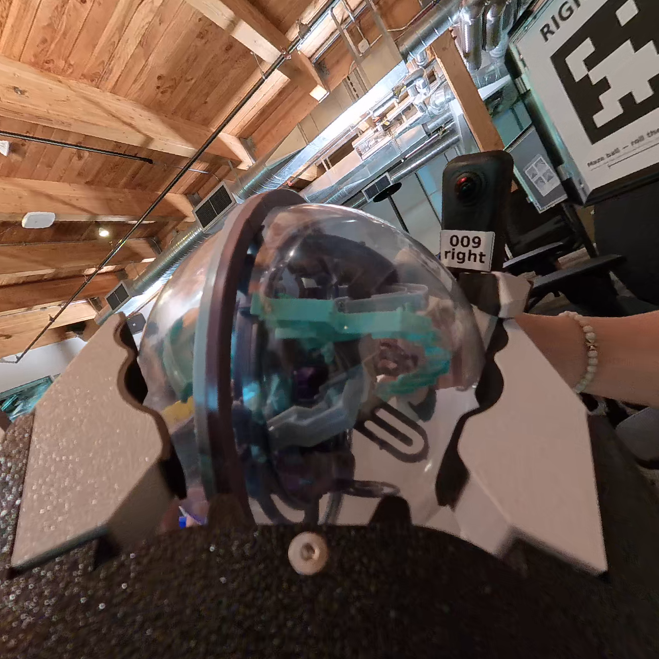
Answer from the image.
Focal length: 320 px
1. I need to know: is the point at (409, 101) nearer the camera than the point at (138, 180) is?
no
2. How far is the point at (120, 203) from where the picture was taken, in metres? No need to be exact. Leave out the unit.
3.8
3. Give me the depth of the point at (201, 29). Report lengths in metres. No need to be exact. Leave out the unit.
2.6
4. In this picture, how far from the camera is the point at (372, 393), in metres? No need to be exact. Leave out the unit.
0.1
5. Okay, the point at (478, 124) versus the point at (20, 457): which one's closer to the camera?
point at (20, 457)
